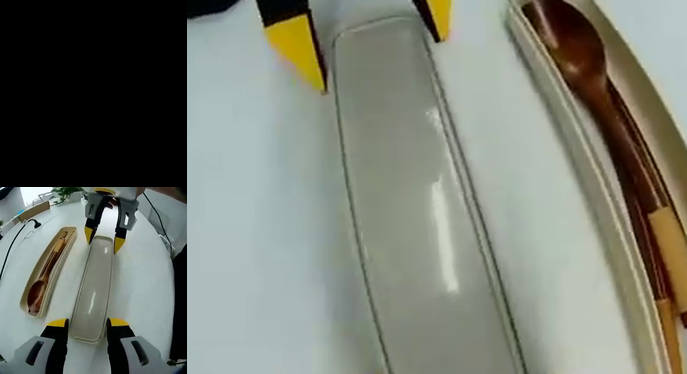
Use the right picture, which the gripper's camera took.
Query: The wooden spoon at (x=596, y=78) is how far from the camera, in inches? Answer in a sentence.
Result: The camera sees the wooden spoon at (x=596, y=78) at a depth of 5.7 in.
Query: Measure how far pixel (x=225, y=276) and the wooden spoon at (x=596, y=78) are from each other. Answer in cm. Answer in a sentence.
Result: From pixel (x=225, y=276) to the wooden spoon at (x=596, y=78) it is 20.2 cm.
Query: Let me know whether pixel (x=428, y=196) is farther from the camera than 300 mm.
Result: no
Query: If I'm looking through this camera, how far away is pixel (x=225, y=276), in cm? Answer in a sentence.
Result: The distance from the camera to pixel (x=225, y=276) is 13.3 cm.
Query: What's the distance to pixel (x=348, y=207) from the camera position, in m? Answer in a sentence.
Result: The camera is separated from pixel (x=348, y=207) by 0.142 m.
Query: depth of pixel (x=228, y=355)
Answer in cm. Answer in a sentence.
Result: Pixel (x=228, y=355) has a depth from the camera of 11.9 cm.
